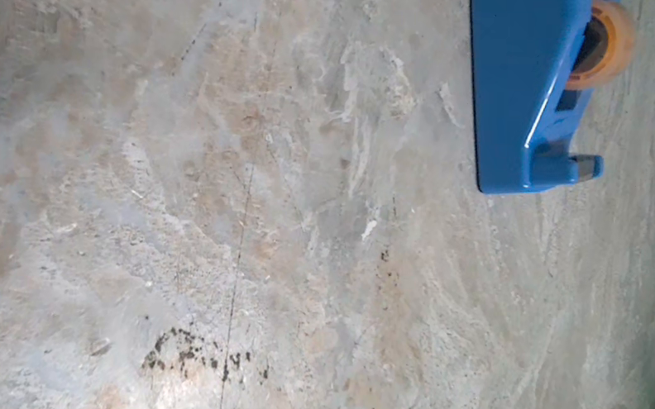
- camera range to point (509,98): 296mm
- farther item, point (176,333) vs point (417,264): Point (417,264)
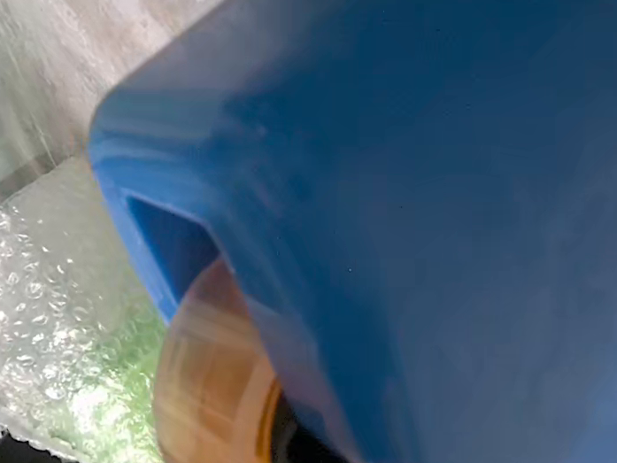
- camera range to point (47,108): 252mm
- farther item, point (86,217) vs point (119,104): Point (86,217)
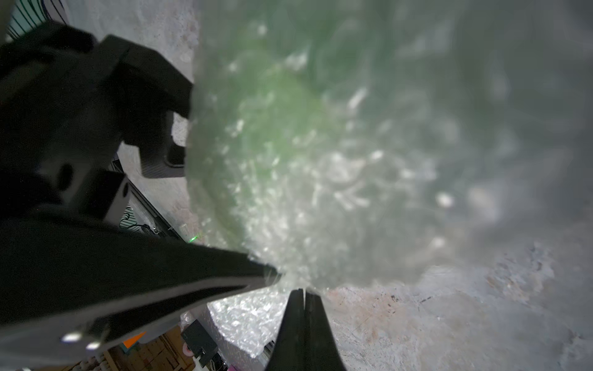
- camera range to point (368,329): 182mm
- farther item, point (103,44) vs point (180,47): Point (180,47)
